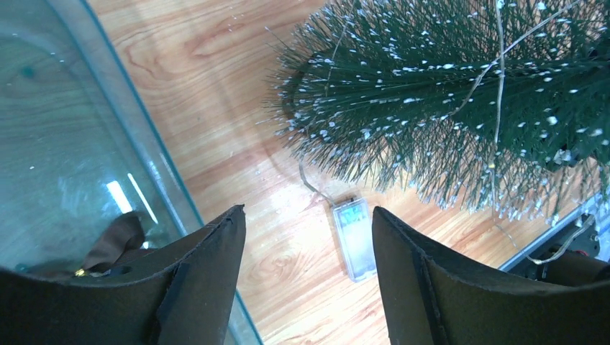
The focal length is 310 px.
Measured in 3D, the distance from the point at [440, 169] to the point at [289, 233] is 160 mm.
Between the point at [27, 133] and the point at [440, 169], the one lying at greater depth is the point at [27, 133].
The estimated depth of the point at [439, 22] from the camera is 159 mm.
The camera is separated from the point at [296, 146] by 277 mm.
